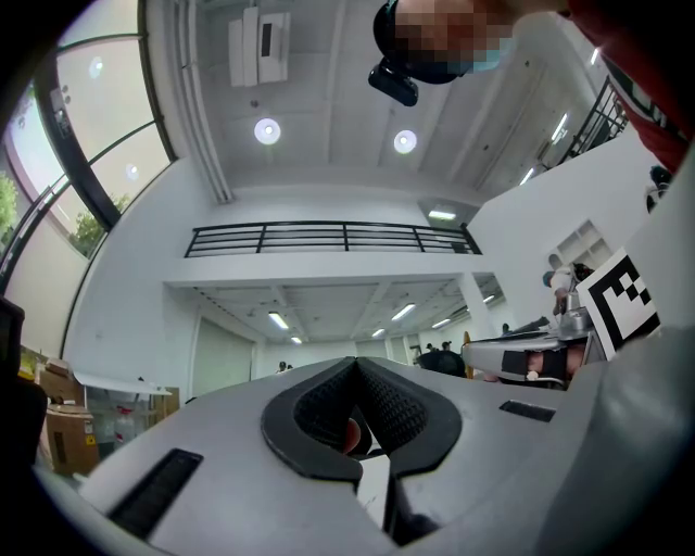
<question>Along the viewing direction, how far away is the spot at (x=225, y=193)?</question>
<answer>Depth: 9.9 feet.</answer>
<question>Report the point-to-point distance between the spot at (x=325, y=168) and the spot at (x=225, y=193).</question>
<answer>Just about 8.4 feet.</answer>
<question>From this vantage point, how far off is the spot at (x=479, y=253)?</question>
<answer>The depth is 10.3 feet.</answer>
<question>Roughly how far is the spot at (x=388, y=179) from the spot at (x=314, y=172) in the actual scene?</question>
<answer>That's roughly 6.4 feet.</answer>
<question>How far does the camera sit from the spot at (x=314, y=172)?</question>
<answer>It's roughly 12.1 feet from the lens.</answer>
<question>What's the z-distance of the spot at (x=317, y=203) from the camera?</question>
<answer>Estimated at 11.1 feet.</answer>
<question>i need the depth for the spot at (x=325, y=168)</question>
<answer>The depth is 12.6 feet.</answer>
